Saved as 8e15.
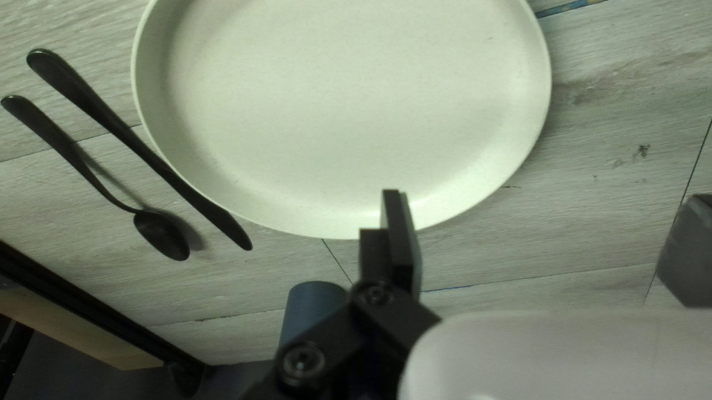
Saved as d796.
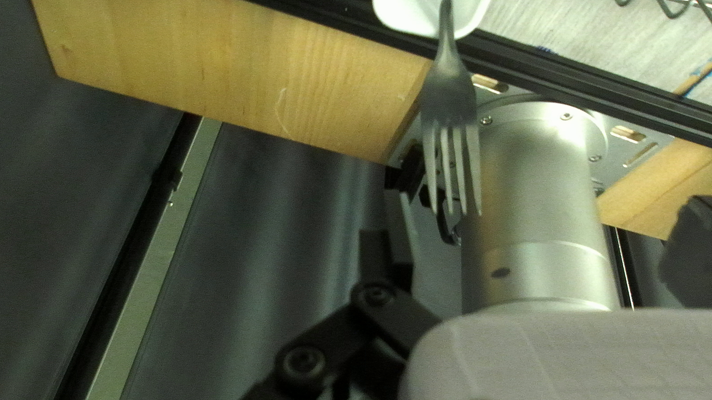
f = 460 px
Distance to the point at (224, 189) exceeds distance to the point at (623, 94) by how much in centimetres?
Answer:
28.2cm
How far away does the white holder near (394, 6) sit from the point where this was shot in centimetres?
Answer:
18.9cm
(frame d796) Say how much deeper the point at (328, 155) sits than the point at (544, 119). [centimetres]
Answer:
33.6cm
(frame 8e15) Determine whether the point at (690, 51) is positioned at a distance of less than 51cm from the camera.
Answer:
Yes
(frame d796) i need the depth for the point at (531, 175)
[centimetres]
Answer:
31.2cm
